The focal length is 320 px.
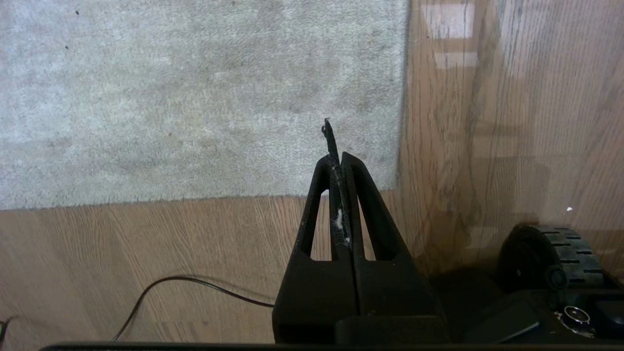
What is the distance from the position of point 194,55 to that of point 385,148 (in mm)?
291

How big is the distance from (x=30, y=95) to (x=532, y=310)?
0.699 m

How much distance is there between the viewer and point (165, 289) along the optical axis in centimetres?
60.0

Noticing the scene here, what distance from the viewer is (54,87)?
441mm

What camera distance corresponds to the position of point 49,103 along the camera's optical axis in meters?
0.452

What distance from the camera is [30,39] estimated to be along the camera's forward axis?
0.415m

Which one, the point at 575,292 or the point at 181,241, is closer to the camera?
the point at 575,292

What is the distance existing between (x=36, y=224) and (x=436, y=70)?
2.317ft

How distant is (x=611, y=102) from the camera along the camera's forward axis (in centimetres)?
43.2

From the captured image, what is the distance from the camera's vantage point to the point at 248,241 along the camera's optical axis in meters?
0.544

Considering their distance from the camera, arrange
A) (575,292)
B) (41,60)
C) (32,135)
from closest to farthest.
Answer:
(575,292) → (41,60) → (32,135)

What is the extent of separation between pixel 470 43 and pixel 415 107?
10.4 cm

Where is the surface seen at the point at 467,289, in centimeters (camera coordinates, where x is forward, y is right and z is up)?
(50.0, 25.1, -17.6)

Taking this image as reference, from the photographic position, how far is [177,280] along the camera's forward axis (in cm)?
58.9

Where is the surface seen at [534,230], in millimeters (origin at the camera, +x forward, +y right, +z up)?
(466, 334, -77)

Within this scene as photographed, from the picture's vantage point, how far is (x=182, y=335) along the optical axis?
0.654 metres

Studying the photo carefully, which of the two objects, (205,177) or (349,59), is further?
(205,177)

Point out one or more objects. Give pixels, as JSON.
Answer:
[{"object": "thin black cable", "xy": [196, 280]}]
